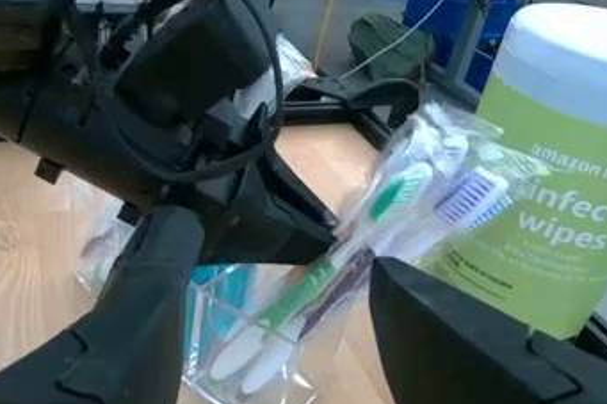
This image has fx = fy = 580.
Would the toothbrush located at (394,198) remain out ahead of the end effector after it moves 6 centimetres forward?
yep

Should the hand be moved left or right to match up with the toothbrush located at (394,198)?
right

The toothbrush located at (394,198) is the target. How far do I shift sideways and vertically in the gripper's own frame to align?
right: 6.1 centimetres, down: 3.6 centimetres

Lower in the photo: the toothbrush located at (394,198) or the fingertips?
the fingertips

